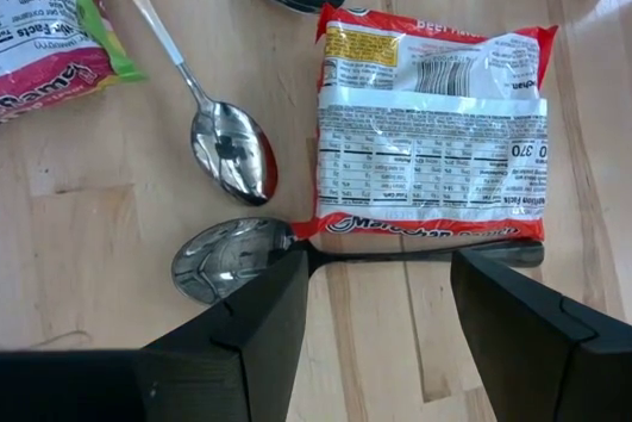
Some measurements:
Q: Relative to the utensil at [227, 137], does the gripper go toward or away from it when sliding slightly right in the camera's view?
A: away from
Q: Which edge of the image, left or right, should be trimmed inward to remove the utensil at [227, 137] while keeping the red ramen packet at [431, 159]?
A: left
